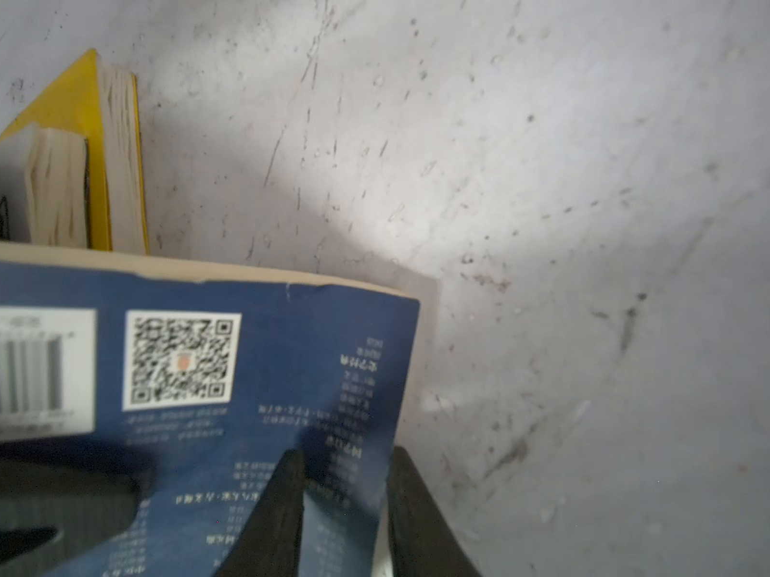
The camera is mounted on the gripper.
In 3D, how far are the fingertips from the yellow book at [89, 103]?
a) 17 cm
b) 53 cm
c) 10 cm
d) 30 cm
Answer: a
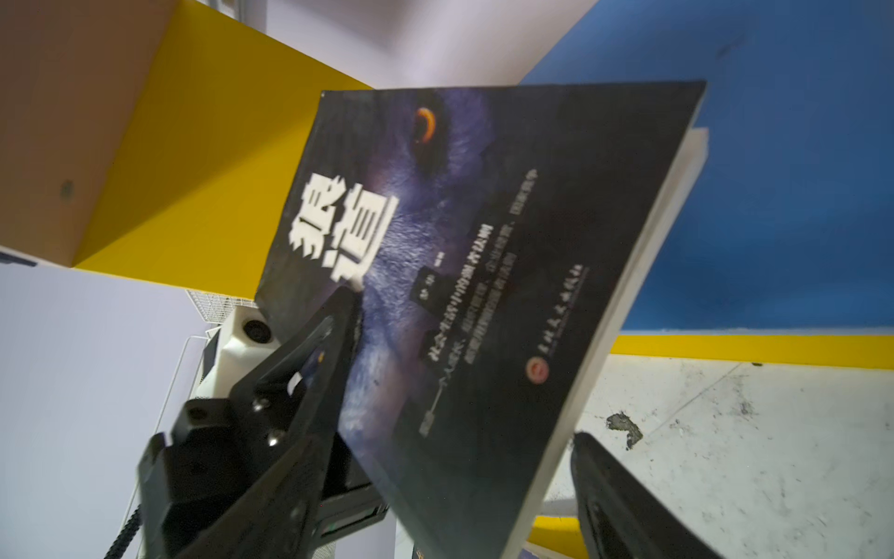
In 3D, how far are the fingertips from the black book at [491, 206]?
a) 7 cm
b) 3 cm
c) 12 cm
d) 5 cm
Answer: a
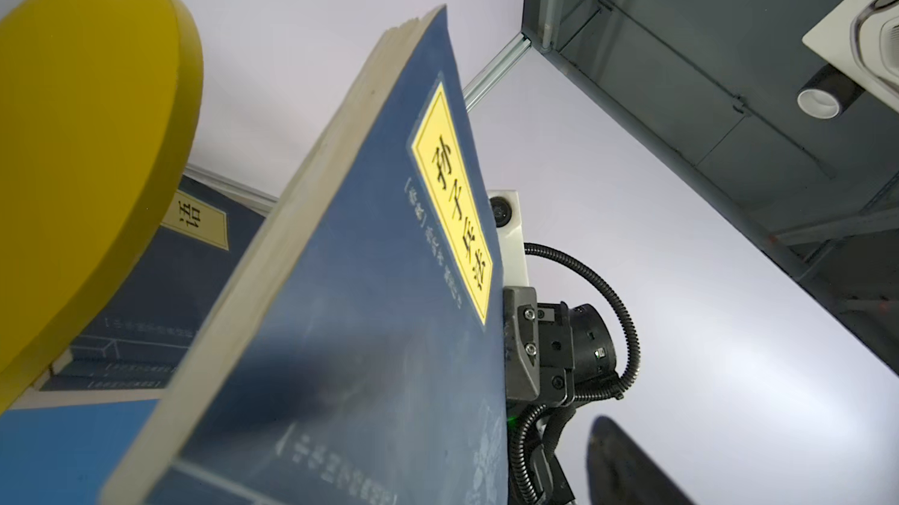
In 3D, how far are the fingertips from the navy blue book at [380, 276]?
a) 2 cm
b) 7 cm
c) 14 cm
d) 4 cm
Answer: d
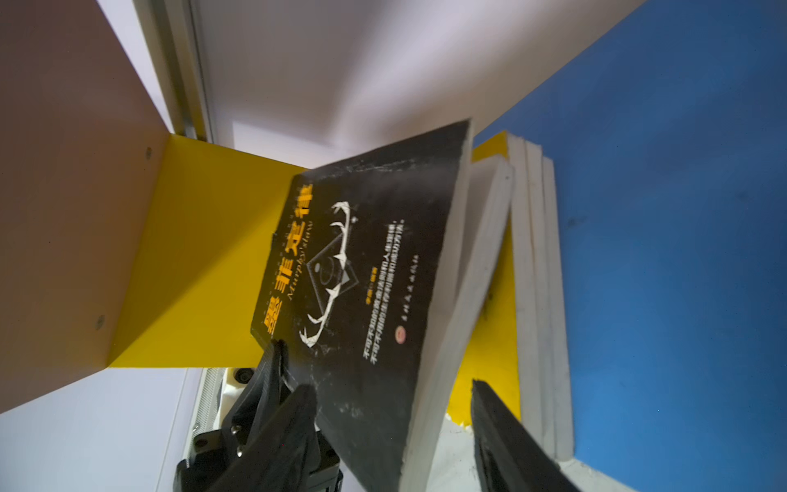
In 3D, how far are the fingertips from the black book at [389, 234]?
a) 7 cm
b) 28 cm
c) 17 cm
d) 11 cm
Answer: a
